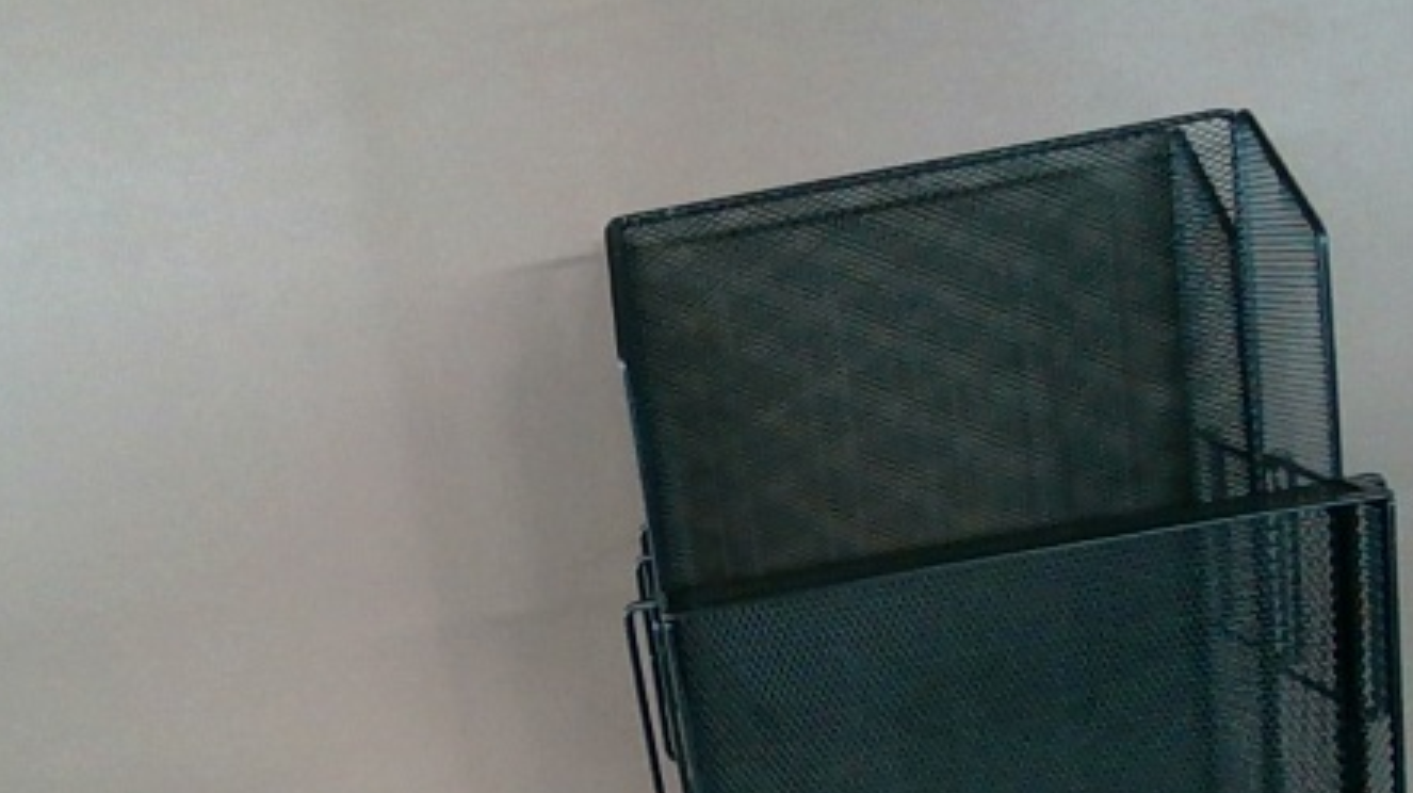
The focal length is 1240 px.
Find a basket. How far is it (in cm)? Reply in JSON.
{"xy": [1014, 609], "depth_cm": 57.4}
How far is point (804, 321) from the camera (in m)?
0.551
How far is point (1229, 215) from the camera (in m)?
0.477
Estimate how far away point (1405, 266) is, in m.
0.538
